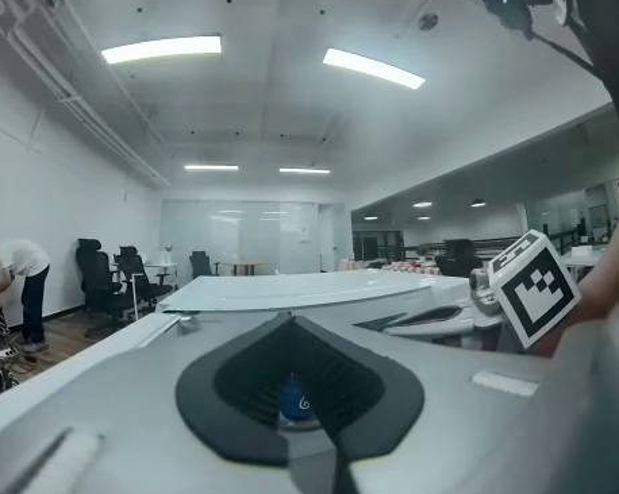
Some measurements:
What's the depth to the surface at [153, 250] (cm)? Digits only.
484.5
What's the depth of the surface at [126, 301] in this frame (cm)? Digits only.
213.7
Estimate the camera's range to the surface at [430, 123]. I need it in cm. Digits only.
313.7
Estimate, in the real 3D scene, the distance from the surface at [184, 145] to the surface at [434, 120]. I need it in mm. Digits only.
5844
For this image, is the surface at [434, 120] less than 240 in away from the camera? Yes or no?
yes
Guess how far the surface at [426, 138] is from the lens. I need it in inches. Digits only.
130.2
